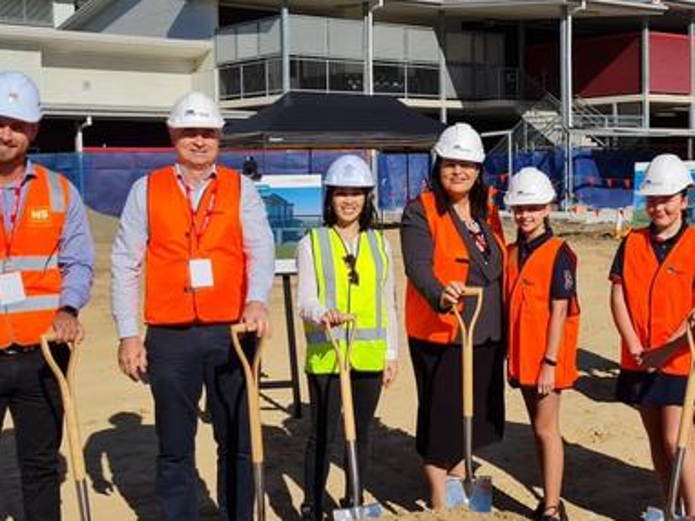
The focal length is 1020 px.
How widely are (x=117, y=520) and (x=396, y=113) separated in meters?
9.02

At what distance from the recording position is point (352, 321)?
4.62 meters

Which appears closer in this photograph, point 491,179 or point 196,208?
point 196,208

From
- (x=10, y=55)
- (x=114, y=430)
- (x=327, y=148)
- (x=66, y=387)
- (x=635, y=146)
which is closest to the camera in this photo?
(x=66, y=387)

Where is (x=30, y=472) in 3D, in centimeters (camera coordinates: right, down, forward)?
(-126, 85, 403)

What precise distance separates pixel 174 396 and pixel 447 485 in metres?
1.33

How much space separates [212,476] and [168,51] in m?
25.8

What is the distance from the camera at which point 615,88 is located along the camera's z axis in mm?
34525

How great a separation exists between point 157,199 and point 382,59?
28.0m

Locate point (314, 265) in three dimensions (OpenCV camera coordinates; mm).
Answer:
(-152, 21, 4699)

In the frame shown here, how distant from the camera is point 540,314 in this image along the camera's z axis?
4791mm

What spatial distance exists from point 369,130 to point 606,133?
66.6 ft

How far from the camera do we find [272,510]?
5.40 meters

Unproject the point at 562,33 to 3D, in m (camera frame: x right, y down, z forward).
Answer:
(6.55, -6.92, 31.06)

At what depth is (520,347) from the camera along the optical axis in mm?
4847

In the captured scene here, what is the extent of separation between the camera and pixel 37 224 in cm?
388

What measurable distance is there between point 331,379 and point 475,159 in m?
1.21

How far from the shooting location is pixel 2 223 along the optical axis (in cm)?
383

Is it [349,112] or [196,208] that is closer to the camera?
[196,208]

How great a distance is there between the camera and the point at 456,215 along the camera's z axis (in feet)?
15.6

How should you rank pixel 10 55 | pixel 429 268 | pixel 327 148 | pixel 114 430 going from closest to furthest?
pixel 429 268
pixel 114 430
pixel 327 148
pixel 10 55

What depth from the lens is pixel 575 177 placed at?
31.4m
